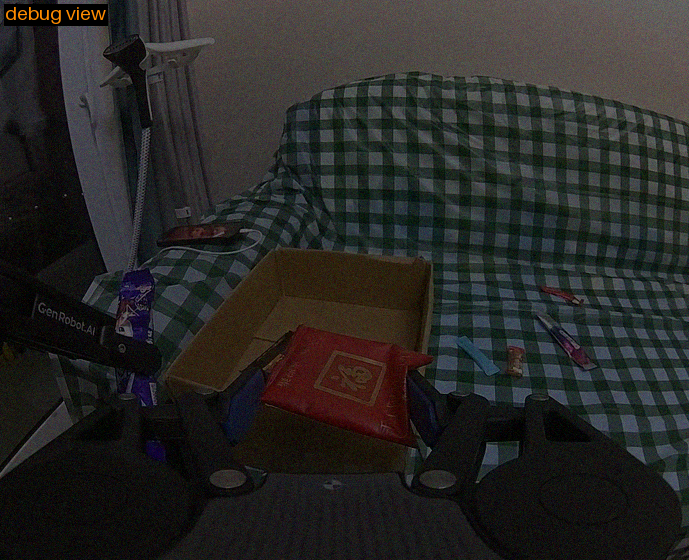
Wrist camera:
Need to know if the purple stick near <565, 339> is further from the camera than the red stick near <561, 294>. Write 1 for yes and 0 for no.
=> 0
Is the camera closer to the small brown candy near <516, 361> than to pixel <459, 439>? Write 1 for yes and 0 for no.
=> 0
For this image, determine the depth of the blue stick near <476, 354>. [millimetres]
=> roughly 547 millimetres
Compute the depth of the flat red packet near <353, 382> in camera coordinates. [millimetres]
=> roughly 139 millimetres
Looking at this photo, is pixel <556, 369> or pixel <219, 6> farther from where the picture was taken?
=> pixel <219, 6>
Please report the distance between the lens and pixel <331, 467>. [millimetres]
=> roughly 339 millimetres
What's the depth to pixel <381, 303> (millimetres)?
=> roughly 629 millimetres
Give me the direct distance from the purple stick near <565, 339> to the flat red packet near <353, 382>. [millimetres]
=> roughly 553 millimetres
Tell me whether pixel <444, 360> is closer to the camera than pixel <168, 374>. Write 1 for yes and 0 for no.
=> 0
